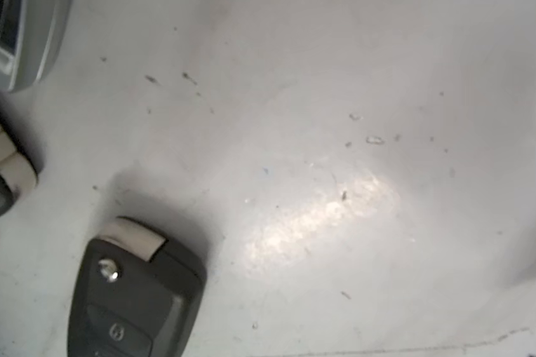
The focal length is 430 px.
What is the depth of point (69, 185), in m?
0.120
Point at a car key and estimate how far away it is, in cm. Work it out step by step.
Location: (138, 291)
Opposite edges: (74, 291), (188, 335)
Size in pixels = √((188 - 74)² + (335 - 291)²) = 122 px
Real size ≈ 3.3 cm
Depth = focal length × real size / size in pixels = 430 × 3.3 / 122 = 11.6 cm
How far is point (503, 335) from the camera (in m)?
0.117
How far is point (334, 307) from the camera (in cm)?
12.3
